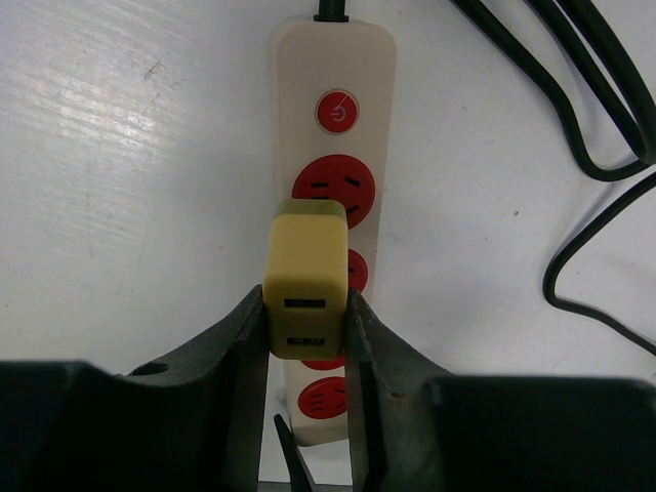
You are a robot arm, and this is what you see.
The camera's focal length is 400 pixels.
estimated 3D distance, the beige power strip located at column 334, row 56 to the red switch located at column 337, row 111	0.02 m
less depth (the red switch located at column 337, row 111 vs the cream plug located at column 305, row 269)	the cream plug
the beige power strip located at column 334, row 56 camera depth	0.15 m
